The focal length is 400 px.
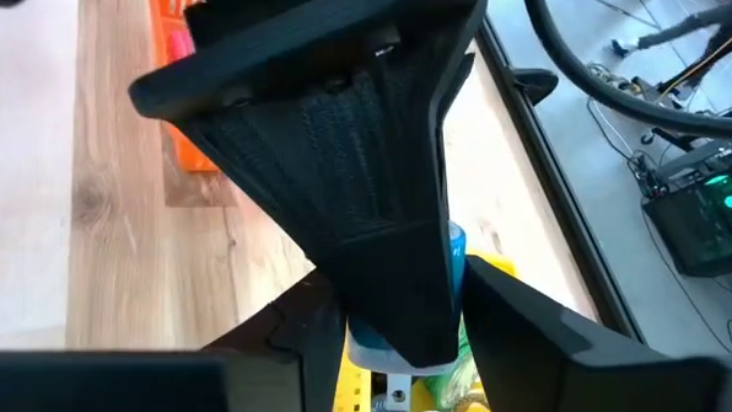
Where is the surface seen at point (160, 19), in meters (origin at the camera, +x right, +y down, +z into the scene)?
(-0.118, -0.107, 0.228)

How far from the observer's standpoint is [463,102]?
0.42 meters

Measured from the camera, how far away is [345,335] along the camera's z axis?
0.327 ft

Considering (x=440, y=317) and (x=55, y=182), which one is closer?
(x=440, y=317)

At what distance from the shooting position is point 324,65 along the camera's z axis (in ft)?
0.21

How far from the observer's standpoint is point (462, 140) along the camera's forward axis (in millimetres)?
389

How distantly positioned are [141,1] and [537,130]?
15.20 inches

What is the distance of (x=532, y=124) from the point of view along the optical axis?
0.44 meters

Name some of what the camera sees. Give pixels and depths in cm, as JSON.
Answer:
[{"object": "charger", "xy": [377, 351], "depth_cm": 9.8}]

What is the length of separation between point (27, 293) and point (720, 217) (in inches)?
104.68

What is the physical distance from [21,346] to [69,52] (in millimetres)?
172

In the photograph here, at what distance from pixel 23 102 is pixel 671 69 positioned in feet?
11.74

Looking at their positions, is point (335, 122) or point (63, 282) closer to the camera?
point (335, 122)

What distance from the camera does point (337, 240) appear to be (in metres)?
0.08

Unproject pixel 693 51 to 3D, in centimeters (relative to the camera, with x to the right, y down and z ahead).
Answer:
(241.9, -114.4, 292.4)

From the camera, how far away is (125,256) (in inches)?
8.18

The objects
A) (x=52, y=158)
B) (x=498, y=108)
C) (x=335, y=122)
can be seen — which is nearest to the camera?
(x=335, y=122)

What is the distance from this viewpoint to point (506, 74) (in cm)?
45.9
